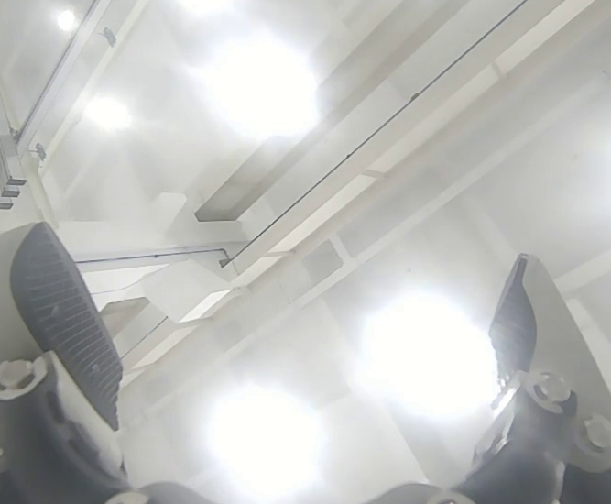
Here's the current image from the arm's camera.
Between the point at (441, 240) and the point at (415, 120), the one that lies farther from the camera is the point at (441, 240).
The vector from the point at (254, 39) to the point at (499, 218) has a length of 3.22m.
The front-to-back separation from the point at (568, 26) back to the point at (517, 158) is 0.67m.
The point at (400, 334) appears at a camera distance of 5.64m.
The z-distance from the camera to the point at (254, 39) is 4.35m.
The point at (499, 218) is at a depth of 4.80m.
